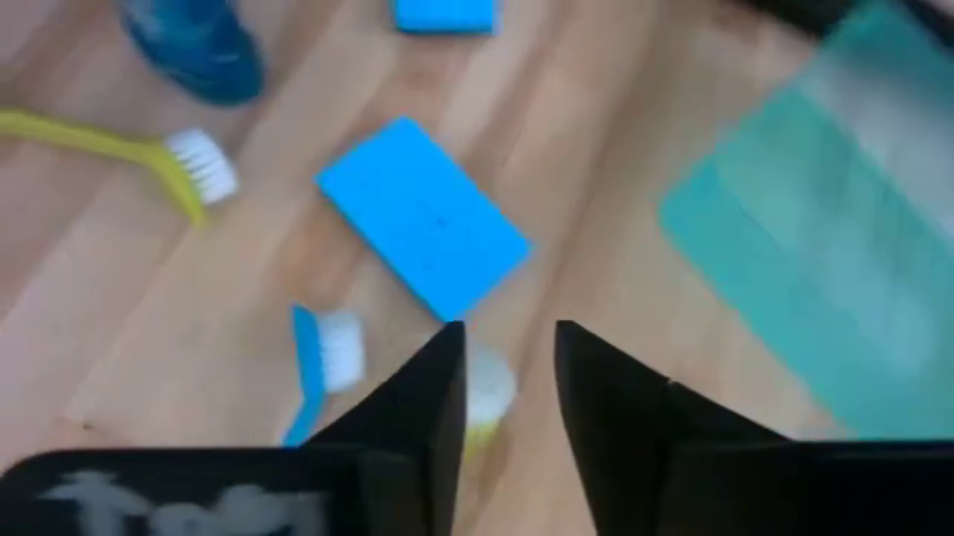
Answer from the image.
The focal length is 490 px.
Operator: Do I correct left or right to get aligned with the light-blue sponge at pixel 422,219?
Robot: left
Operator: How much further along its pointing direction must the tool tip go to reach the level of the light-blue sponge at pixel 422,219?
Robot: 15.1 cm
